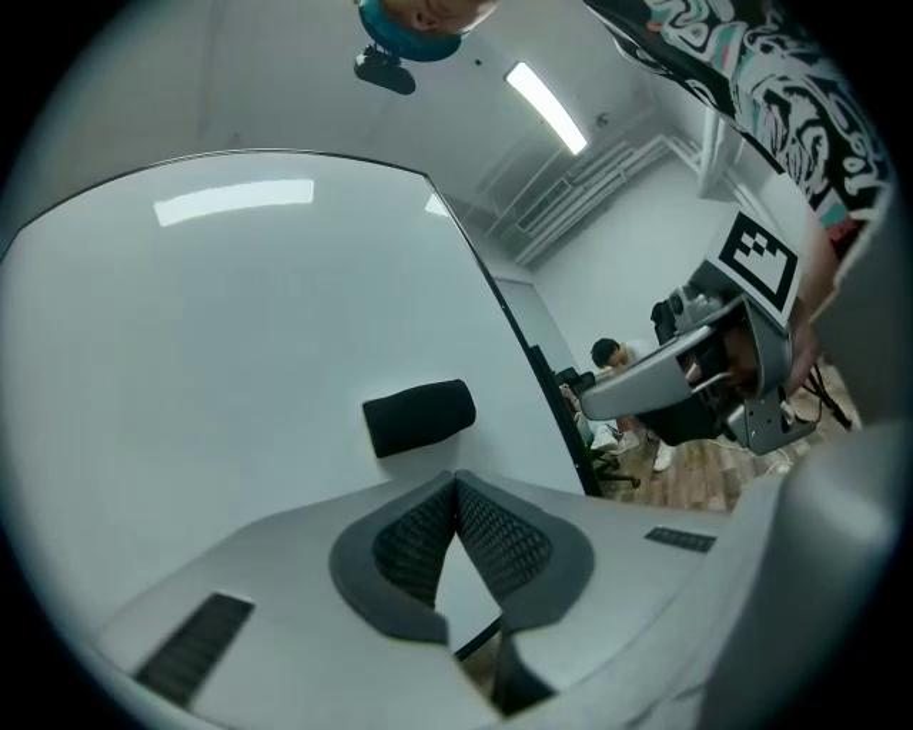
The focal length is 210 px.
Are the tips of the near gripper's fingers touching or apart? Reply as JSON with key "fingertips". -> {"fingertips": "touching"}
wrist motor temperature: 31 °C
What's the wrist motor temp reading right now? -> The wrist motor temperature is 31 °C.
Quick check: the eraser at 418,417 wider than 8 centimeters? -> no
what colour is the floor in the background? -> Brownish, wood-look
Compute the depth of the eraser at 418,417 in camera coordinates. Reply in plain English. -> About 18.8 centimeters from the camera.
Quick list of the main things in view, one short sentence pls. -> There's a large white board with a dark block on it, two grippers, a square black-and-white marker, a ceiling light and some people.
